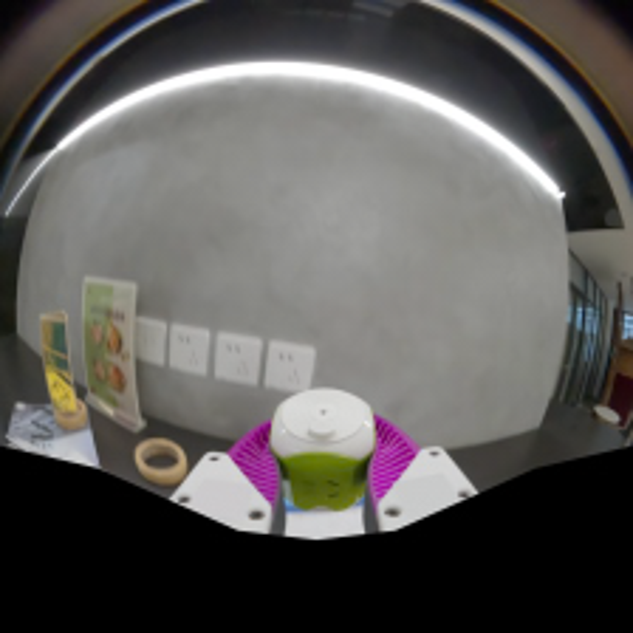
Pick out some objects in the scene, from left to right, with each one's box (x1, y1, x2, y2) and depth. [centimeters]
beige tape roll: [136, 438, 187, 486]; 27.8 cm
white wall socket: [136, 316, 167, 367]; 43.1 cm
white wall socket: [170, 325, 212, 376]; 43.9 cm
white wall socket: [215, 333, 263, 387]; 44.8 cm
white wall socket: [266, 339, 316, 393]; 45.7 cm

